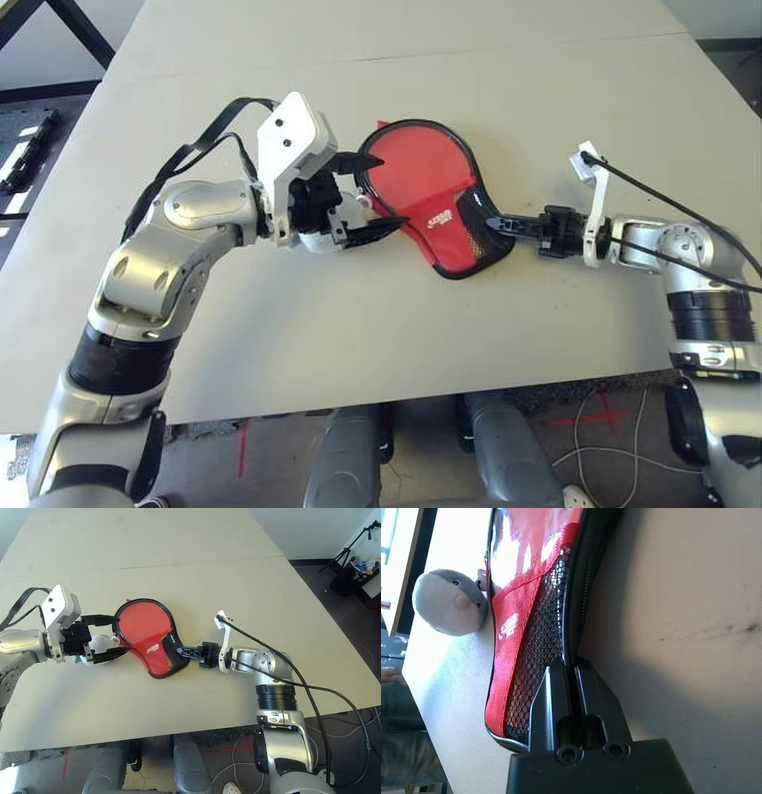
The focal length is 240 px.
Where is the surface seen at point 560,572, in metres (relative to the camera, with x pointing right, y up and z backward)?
(-0.004, 0.043, -0.128)

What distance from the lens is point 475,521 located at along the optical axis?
33.3 cm

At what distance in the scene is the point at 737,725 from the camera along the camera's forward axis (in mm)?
91

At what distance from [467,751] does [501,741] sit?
14.9cm

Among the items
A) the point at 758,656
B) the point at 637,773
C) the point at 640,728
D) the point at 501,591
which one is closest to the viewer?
the point at 637,773

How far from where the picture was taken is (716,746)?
0.316 ft

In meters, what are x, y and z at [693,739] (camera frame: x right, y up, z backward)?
(0.056, -0.039, -0.103)

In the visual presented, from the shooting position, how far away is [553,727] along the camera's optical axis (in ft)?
0.274

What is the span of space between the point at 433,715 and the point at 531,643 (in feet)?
1.011

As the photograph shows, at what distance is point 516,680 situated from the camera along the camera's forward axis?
0.474 feet

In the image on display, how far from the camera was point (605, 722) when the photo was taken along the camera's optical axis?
8.3 cm

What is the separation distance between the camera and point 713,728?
0.097 meters

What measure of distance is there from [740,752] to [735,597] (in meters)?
0.062

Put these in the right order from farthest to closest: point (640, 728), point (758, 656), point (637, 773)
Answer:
point (640, 728)
point (758, 656)
point (637, 773)

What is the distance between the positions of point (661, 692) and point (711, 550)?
6.9 centimetres

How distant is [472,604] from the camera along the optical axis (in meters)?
0.260

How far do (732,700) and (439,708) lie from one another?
36.9 cm

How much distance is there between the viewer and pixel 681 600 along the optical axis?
0.369ft

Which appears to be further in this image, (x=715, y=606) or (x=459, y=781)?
(x=459, y=781)

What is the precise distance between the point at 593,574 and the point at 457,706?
0.846 ft

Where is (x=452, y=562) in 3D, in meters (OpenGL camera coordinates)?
(-0.194, 0.148, -0.391)

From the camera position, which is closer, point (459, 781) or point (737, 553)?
point (737, 553)

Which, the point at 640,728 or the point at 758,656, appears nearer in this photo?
the point at 758,656
